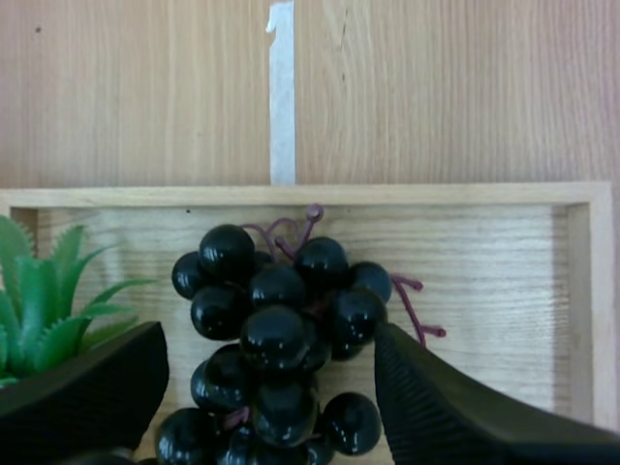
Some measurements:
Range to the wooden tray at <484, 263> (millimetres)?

158mm

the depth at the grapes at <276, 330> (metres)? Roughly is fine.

0.11m

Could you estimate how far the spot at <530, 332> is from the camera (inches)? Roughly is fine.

6in

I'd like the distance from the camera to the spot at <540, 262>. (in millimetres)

155mm

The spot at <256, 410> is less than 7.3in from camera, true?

Yes

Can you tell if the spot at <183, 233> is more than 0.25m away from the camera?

No

